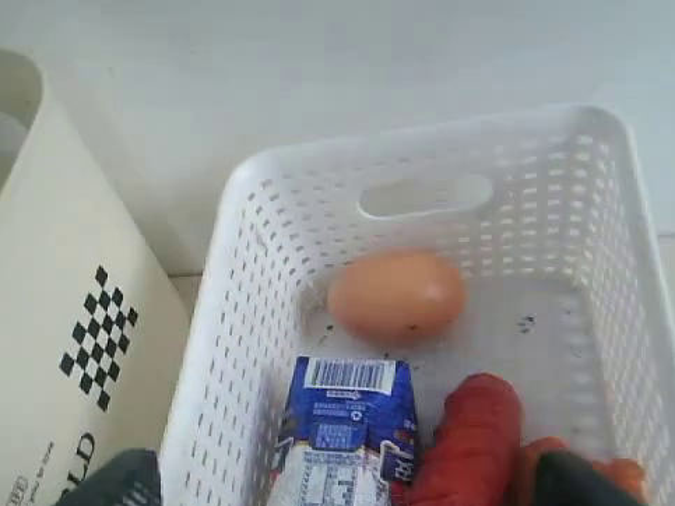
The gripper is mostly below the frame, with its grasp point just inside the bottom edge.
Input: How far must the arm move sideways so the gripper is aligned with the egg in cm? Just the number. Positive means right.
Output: 2.2
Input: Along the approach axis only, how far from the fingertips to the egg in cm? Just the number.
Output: 16.3
